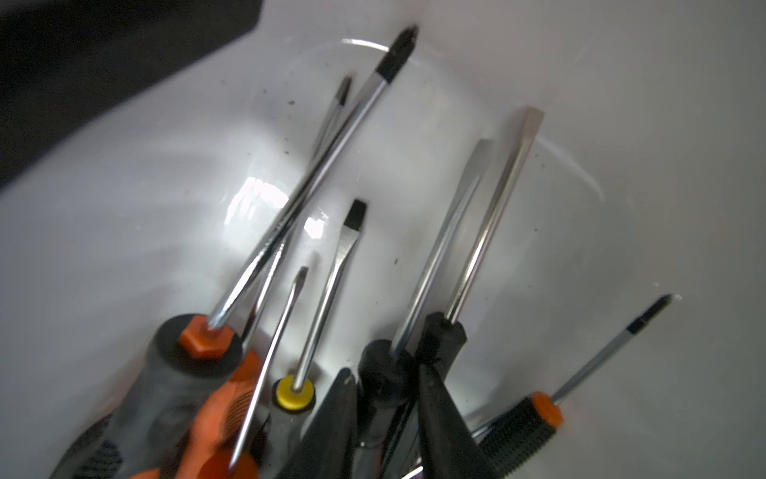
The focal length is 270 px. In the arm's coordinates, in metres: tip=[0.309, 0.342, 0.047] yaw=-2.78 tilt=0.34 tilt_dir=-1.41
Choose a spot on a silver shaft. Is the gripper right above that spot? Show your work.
Silver shaft: at (299, 280)
Going straight down, the gripper lands at: (379, 333)
Gap right in the picture: about -0.037 m
Gap up in the picture: about 0.027 m
Picture right, in the arm's axes = (cos(yaw), sin(yaw)) = (cos(-2.78), sin(-2.78)) = (-0.935, -0.354)
Picture up, in the arm's axes = (-sin(yaw), cos(yaw)) = (0.354, -0.935)
Move = gap right * picture right + gap up * picture up = -0.037 * (-0.935, -0.354) + 0.027 * (0.354, -0.935) = (0.044, -0.012) m
Target = tip + move = (0.309, 0.342) + (0.044, -0.012) = (0.353, 0.330) m
Length of the move = sqrt(0.044^2 + (-0.012)^2) = 0.046 m
Lined up (within 0.02 m)? 0.046 >= 0.02, so no
